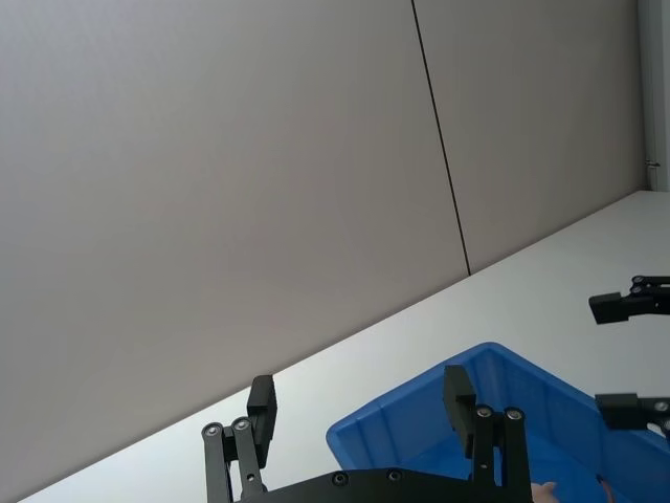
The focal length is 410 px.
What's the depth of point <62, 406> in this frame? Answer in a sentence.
I'd say 49.2 cm.
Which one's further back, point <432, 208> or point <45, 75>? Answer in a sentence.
Point <432, 208> is further.
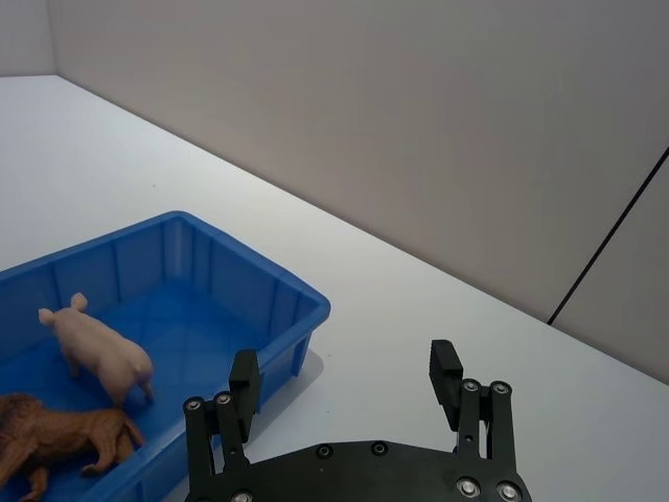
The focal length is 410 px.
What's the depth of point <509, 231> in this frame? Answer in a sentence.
I'd say 47.1 cm.
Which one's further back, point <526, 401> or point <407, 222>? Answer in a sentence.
Point <407, 222> is further.
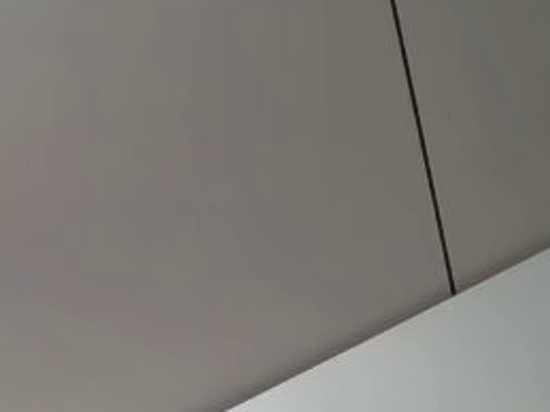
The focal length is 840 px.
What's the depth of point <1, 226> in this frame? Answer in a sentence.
I'd say 52.3 cm.
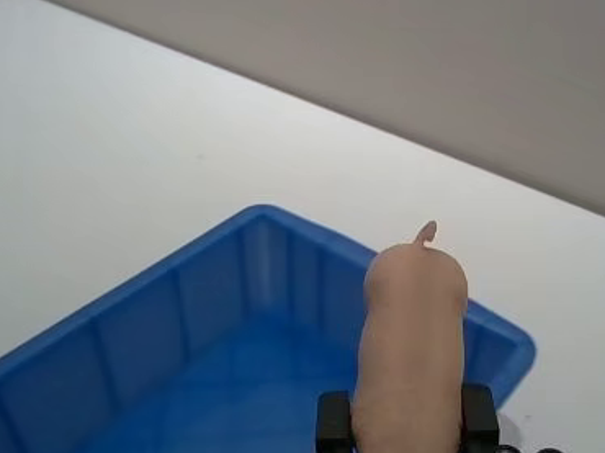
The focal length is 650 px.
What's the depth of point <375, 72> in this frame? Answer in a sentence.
I'd say 59.1 cm.
